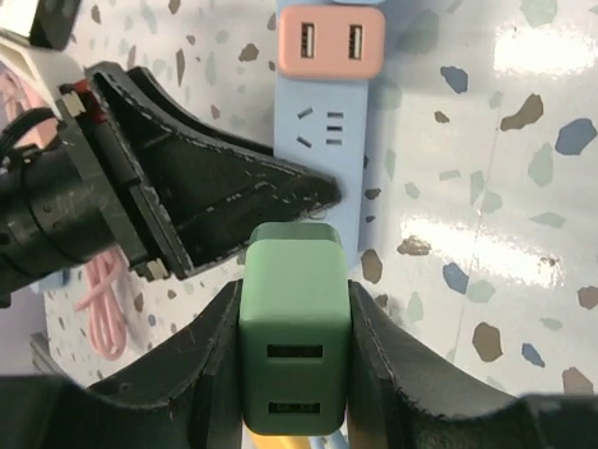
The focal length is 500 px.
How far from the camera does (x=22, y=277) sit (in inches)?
9.70

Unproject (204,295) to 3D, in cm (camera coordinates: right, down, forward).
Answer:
(-7.5, 5.6, 39.9)

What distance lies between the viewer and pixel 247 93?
323 millimetres

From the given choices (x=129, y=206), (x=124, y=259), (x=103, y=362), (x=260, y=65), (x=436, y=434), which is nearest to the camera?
(x=436, y=434)

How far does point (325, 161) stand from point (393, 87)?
0.049 meters

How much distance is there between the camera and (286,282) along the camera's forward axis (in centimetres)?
11.9

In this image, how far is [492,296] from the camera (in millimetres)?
227

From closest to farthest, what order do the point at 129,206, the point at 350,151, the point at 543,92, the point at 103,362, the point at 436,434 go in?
1. the point at 436,434
2. the point at 543,92
3. the point at 129,206
4. the point at 350,151
5. the point at 103,362

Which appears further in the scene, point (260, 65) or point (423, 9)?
point (260, 65)

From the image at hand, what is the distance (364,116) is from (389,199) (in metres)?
0.046

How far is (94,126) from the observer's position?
0.707 ft

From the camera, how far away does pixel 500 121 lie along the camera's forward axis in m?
0.212

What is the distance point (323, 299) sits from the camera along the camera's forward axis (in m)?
0.115

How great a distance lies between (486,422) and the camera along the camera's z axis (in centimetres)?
3.7

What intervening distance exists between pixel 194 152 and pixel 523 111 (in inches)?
5.52

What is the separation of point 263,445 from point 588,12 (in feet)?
0.978

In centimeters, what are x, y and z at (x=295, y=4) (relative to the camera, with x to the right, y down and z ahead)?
(-0.2, -8.8, 20.1)

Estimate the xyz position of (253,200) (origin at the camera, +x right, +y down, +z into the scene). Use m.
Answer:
(-0.021, -0.011, 0.236)

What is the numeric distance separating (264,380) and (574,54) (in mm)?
167

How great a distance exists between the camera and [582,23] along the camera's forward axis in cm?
18.4

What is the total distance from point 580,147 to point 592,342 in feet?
0.257

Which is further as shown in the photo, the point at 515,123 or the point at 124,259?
the point at 124,259

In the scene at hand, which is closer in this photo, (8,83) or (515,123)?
(515,123)
